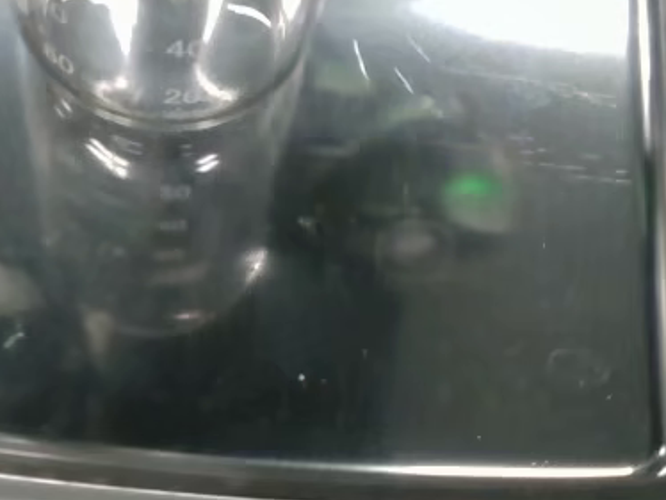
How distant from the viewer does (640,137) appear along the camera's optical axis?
0.189 metres

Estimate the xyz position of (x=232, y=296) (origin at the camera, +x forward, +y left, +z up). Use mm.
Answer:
(166, 15, -7)

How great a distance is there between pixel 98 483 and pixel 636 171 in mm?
102

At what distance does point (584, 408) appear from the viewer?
0.548ft

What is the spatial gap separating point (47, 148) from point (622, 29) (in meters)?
0.103

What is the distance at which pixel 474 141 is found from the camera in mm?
185

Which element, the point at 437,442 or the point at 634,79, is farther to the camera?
the point at 634,79

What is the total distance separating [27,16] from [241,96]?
3.7 centimetres

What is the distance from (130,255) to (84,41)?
0.120ft

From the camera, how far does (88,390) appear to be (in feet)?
0.511

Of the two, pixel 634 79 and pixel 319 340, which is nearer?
pixel 319 340

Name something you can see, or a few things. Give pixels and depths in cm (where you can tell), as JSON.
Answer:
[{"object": "reflective pan", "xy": [506, 299], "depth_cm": 17.3}, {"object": "beaker", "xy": [173, 86]}]

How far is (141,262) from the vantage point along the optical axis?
0.166 m

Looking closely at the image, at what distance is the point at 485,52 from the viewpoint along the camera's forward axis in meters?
0.192

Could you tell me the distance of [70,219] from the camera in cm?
16.7

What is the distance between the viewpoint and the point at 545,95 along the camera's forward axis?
190 millimetres

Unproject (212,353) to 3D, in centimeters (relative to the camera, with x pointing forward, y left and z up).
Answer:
(16.2, 1.8, -1.6)

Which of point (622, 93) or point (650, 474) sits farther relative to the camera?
point (622, 93)
